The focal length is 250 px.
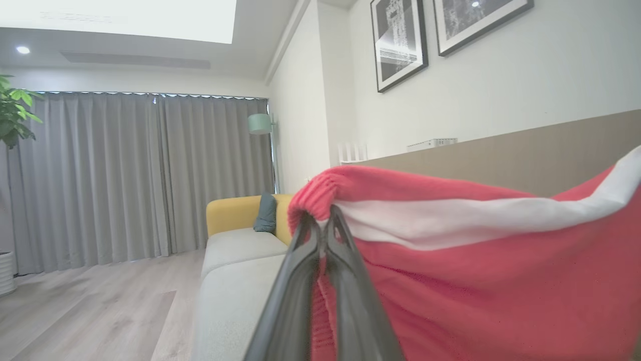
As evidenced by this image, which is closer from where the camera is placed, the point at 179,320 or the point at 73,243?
the point at 179,320

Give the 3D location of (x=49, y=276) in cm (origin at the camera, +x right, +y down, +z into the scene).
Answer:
(-293.6, 92.9, 247.8)

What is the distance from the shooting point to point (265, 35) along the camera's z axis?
263.5 centimetres

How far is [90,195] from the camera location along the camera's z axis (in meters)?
2.864

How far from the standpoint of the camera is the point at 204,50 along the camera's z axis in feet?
9.243

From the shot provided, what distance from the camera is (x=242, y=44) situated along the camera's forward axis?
277.3cm

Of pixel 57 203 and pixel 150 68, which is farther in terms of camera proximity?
pixel 150 68

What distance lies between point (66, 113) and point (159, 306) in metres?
2.779

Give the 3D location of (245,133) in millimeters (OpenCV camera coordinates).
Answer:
(-1104, -848, 3601)

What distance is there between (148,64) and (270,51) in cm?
155.2

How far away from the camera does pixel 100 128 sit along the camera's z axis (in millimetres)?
2896

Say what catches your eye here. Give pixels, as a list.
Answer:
- garment (475, 281)

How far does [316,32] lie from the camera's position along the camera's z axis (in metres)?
1.926

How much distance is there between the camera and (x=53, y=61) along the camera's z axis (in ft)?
8.615

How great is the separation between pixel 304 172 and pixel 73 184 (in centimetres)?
281.7

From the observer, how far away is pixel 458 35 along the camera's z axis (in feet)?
3.610

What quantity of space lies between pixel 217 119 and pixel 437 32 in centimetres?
305.3

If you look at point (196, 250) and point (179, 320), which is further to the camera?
point (196, 250)
